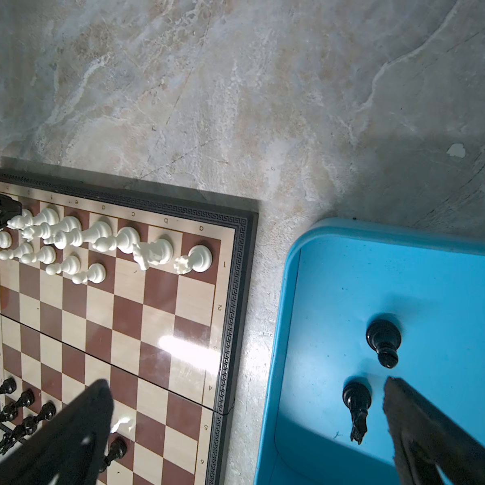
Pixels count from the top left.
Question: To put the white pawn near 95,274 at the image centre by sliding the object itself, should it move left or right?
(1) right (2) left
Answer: 1

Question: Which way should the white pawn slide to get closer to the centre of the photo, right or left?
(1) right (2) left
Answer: 1

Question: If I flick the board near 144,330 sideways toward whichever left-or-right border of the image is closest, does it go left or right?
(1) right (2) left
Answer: 2

